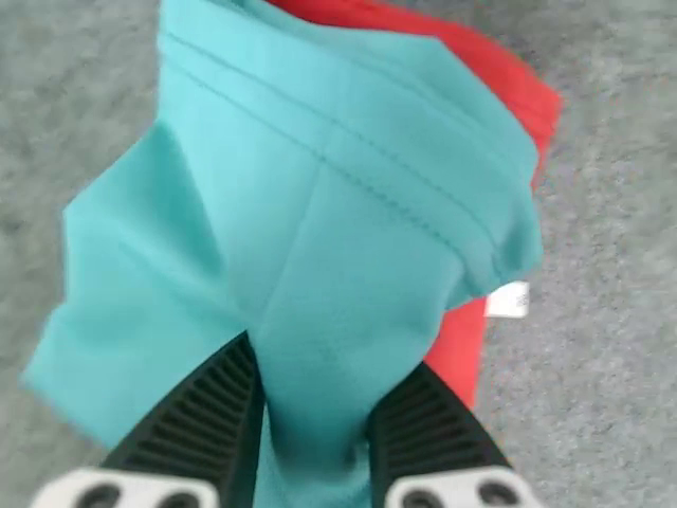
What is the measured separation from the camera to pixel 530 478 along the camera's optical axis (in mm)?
267

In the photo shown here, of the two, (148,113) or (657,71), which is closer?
(148,113)

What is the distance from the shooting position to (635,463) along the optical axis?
275 millimetres

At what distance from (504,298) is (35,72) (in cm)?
21.0

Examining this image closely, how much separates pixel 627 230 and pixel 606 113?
6.1cm

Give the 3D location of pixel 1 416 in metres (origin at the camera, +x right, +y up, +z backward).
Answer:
(-0.158, -0.073, -0.215)

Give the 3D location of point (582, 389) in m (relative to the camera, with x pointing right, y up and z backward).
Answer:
(0.127, -0.074, -0.261)

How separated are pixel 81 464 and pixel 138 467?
184mm

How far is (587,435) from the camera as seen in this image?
0.267 meters

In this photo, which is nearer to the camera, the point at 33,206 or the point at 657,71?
the point at 33,206

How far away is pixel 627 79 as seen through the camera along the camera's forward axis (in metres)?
0.234

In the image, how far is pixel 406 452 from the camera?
0.284 ft

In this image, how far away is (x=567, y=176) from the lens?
23.8 cm

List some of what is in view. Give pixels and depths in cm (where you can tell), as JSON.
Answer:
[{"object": "red shirt", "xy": [514, 85], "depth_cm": 17.6}, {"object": "teal shirt", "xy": [318, 243]}]

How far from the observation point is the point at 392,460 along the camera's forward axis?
0.085 m

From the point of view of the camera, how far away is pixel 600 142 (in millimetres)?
238

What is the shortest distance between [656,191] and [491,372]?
4.97 inches

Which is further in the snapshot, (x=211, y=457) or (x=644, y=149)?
(x=644, y=149)
